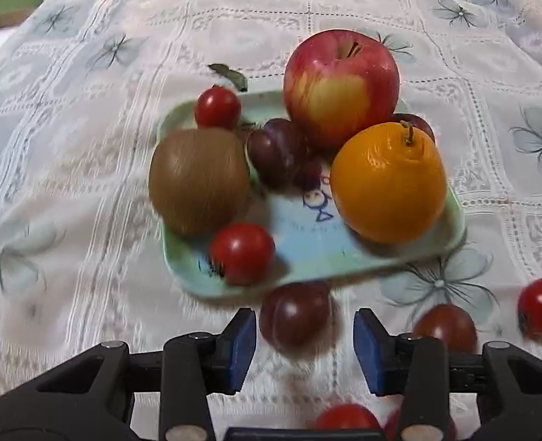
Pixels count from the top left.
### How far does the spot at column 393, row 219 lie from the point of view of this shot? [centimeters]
20.5 centimeters

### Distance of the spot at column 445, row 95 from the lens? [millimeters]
300 millimeters

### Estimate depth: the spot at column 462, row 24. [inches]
16.3 inches

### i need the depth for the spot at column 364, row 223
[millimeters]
213 millimeters

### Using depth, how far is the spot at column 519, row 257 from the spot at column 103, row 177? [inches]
10.9 inches

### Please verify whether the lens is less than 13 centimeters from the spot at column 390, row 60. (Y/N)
N

